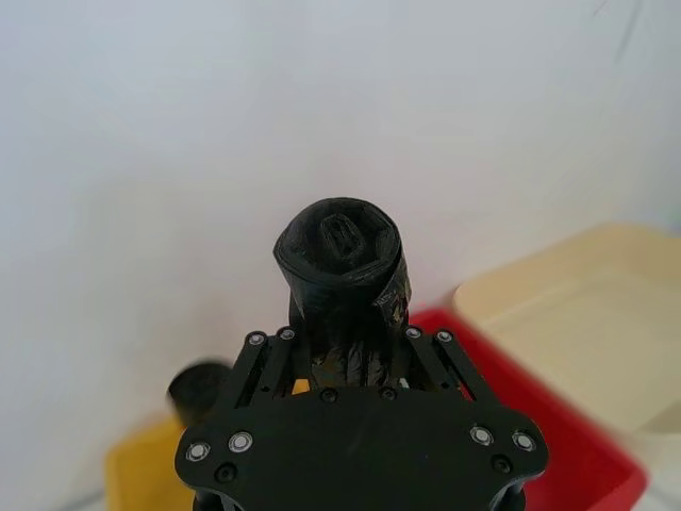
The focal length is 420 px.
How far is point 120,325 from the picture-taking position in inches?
13.21

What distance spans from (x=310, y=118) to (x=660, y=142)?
21.51 inches

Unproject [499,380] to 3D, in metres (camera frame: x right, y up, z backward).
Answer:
(0.158, -0.119, -0.416)

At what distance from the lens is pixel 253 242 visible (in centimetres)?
35.9

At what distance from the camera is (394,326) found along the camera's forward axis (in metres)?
0.148

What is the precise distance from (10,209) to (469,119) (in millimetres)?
384

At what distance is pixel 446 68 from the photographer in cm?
37.4

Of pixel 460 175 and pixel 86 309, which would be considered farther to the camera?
pixel 460 175

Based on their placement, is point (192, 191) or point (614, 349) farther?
point (614, 349)

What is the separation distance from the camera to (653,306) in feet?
1.867

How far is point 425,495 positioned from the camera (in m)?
0.087

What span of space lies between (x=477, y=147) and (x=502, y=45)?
9.6 centimetres

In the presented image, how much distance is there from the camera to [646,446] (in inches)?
13.07

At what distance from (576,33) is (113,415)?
58.3 cm

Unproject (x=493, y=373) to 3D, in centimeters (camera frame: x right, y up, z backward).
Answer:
(15.3, -11.3, -42.1)

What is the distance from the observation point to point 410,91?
1.204 ft

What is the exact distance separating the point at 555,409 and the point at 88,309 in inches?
15.44

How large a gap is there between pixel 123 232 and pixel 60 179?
53 mm

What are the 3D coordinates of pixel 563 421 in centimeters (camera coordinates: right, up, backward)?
(19.0, -13.7, -35.5)

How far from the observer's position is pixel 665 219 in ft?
2.300

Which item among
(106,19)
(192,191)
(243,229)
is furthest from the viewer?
(243,229)

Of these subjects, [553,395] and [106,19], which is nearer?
[106,19]

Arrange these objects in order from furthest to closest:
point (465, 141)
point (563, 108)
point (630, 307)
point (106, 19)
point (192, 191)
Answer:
1. point (630, 307)
2. point (563, 108)
3. point (465, 141)
4. point (192, 191)
5. point (106, 19)
